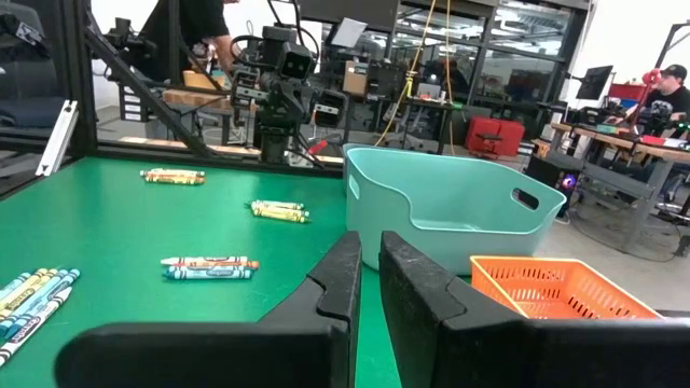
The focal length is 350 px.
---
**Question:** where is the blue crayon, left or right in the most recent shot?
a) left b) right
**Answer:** a

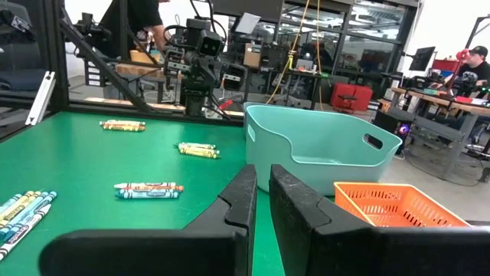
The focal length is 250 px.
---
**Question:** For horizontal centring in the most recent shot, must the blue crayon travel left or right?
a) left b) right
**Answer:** b

